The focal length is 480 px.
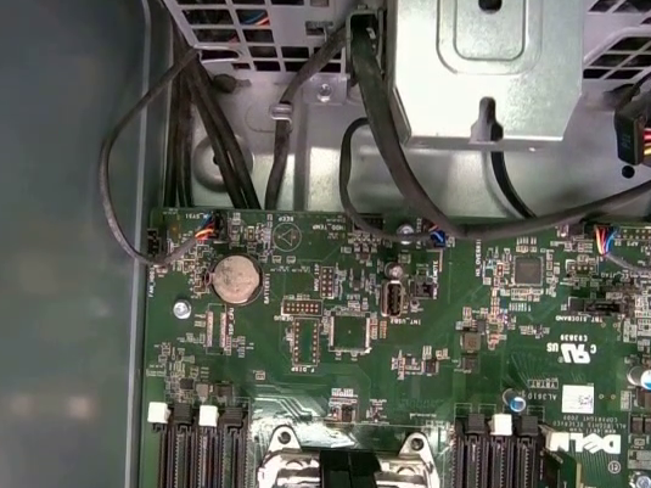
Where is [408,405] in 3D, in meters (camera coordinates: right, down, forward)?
(0.035, 0.068, 0.201)

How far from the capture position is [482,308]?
0.203m

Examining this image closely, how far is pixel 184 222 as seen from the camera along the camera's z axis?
0.683 feet

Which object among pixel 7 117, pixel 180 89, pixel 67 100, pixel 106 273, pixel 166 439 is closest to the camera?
pixel 7 117

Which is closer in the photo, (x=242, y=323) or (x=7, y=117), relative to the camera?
(x=7, y=117)

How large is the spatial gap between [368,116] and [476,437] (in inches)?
5.14

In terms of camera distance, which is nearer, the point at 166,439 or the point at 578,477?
the point at 578,477

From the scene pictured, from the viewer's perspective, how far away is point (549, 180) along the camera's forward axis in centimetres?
22.0

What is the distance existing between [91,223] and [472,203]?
0.158 metres

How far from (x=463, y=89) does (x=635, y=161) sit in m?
0.091

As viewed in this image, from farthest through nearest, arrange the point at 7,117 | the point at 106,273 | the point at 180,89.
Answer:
1. the point at 180,89
2. the point at 106,273
3. the point at 7,117

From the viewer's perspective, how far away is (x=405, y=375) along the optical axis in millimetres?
202

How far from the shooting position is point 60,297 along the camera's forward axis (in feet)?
0.478

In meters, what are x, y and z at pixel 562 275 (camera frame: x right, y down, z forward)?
(0.100, 0.013, 0.204)

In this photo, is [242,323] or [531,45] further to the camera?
[242,323]

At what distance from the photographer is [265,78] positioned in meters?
0.224

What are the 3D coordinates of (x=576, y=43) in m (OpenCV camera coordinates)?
(0.064, -0.051, 0.127)

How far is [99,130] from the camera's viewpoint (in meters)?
0.168

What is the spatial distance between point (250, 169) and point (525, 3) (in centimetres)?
13.4

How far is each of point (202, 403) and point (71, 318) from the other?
0.238 feet

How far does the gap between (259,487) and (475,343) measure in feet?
0.357

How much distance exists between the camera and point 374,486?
0.115 metres

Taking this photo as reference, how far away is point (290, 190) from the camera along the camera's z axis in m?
0.224
